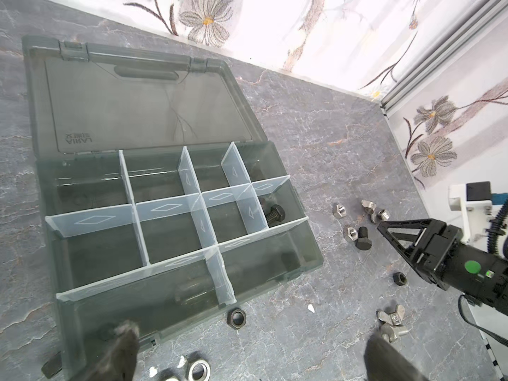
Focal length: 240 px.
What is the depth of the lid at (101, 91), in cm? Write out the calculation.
True span ≈ 30.9 cm
Endpoints: (29, 97), (235, 80)
Apparent span = √((235 − 29)² + (97 − 80)²) = 207 px
Depth = focal length × true span / apparent span = 240 × 30.9 / 207 = 35.8 cm
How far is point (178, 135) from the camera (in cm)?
36.6
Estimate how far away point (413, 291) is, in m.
0.460
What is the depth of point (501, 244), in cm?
29.9
